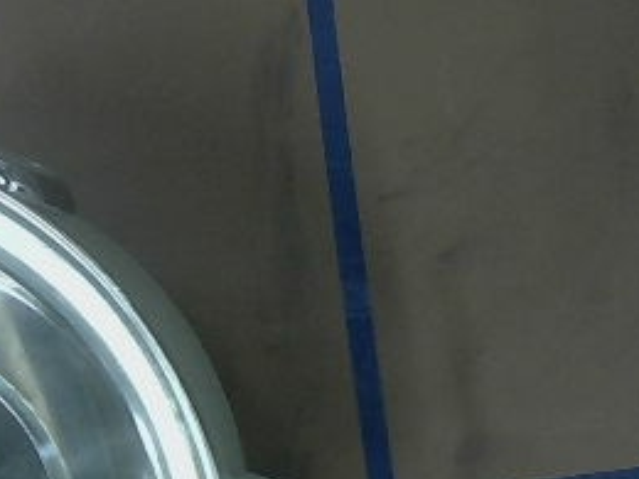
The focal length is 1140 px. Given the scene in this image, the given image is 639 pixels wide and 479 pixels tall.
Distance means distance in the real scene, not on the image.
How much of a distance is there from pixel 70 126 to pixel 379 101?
0.115 m

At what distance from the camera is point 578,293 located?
435mm

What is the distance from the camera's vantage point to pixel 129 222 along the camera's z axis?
1.397 feet

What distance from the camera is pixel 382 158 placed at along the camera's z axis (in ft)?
1.424

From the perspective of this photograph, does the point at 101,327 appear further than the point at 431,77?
No

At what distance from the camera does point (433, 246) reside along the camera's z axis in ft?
1.419

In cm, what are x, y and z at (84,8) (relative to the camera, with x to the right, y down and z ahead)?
(-8.6, -8.5, 43.1)

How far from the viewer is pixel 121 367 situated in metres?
0.293

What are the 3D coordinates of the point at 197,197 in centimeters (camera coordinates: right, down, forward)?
(-4.5, -1.5, 42.8)

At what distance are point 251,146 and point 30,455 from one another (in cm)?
15.1

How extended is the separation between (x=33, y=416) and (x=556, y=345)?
0.202 metres

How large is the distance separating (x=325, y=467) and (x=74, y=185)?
0.141 m

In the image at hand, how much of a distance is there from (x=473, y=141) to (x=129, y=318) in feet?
0.626

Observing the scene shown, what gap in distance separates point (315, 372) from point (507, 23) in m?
0.151

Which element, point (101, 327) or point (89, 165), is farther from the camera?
point (89, 165)

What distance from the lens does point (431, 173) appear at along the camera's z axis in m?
0.435

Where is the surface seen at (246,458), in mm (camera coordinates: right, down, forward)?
(-27, 82, 422)

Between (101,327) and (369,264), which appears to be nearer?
(101,327)

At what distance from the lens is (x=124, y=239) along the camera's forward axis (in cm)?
42.5

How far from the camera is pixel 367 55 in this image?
437 mm

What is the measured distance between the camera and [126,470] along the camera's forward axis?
1.012 feet
